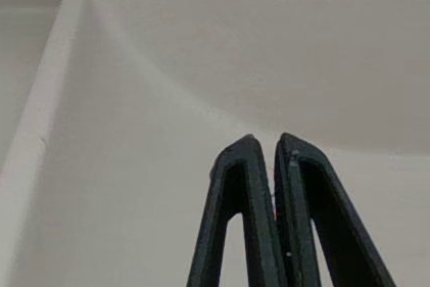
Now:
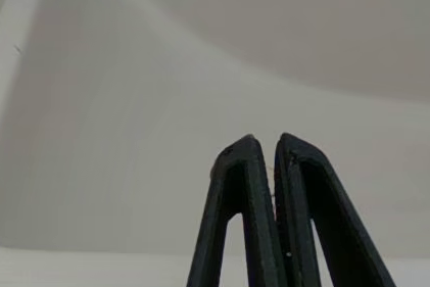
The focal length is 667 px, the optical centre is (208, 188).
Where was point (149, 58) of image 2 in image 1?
[168, 130]
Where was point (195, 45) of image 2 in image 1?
[211, 114]
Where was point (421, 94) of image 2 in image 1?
out of view
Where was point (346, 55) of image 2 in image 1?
[357, 114]
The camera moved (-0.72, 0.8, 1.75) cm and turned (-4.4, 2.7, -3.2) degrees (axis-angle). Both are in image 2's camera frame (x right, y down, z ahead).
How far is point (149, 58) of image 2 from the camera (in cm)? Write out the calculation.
In image 1: (168, 130)
Lens distortion: small
With the camera's turn undone = (168, 130) rotated by (4.4, -2.7, 3.2) degrees = (141, 75)
Shift in y = 75 - 58 = 17 px
Pixels from centre = 75 - 188 = -113 px
Depth = (focal length × move down - pixels from centre × move ahead) / shift = (667 × 0.8 - (-113) × 1.75) / 17 = (533.6 - (-197.75)) / 17 = 731.35 / 17 = 43.0 cm
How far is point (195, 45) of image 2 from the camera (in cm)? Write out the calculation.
In image 1: (211, 114)
Lens distortion: small
With the camera's turn undone = (211, 114) rotated by (4.4, -2.7, 3.2) degrees = (185, 61)
Shift in y = 61 - 45 = 16 px
Pixels from centre = 61 - 188 = -127 px
Depth = (focal length × move down - pixels from centre × move ahead) / shift = (667 × 0.8 - (-127) × 1.75) / 16 = (533.6 - (-222.25)) / 16 = 755.85 / 16 = 47.2 cm
